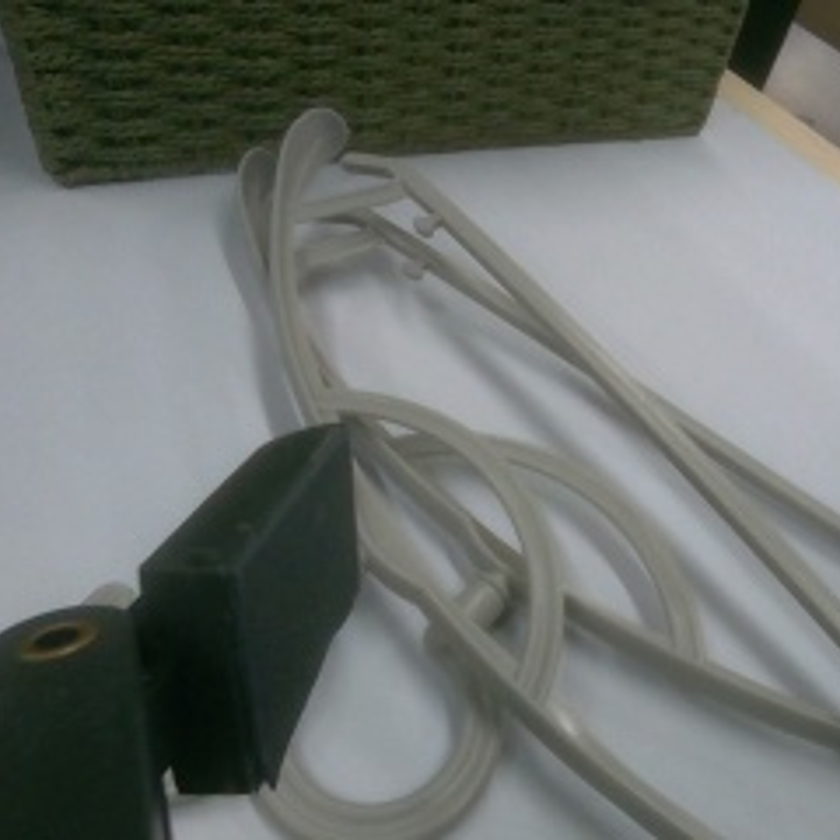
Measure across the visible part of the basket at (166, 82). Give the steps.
True span ≈ 36.7 cm
Opposite edges: (22, 92), (712, 92)
Span in pixels = 712 - 22 = 690 px
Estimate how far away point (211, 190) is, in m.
0.347
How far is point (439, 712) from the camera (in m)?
0.200
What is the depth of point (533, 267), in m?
0.354
